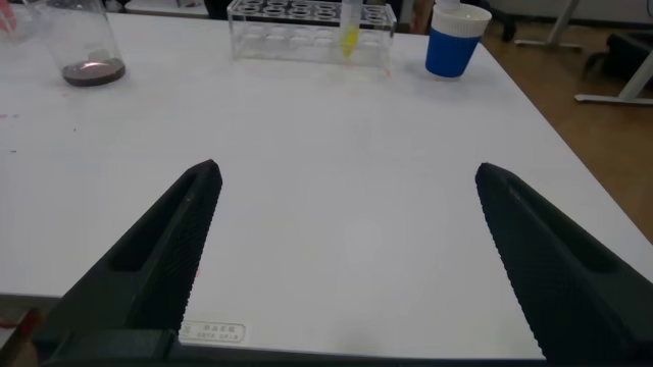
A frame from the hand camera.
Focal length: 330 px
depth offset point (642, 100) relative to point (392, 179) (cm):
164.9
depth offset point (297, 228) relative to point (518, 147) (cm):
-10.5
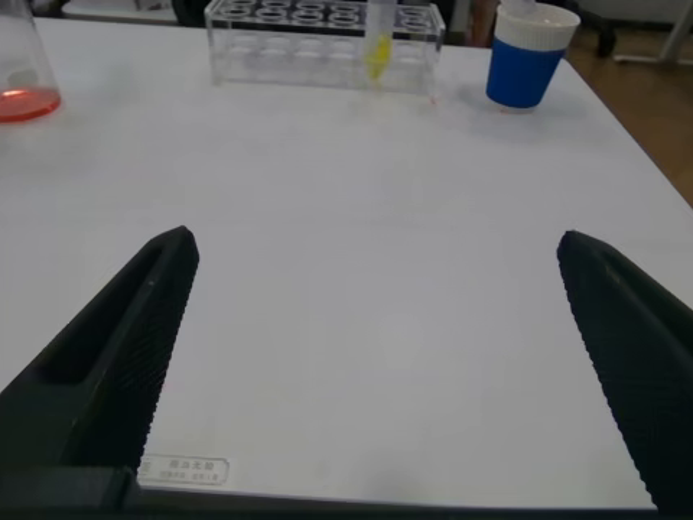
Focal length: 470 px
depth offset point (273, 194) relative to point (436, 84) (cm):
-17.3
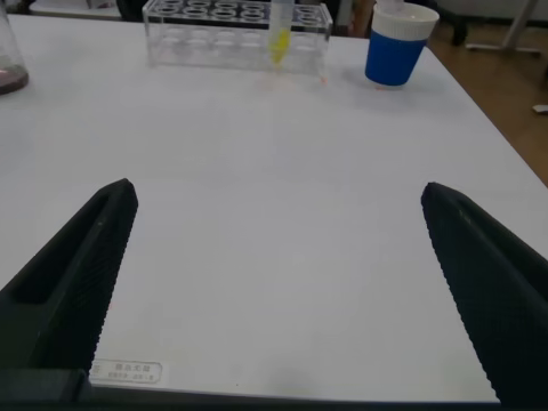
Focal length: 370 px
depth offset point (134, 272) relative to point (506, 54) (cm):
-248.6
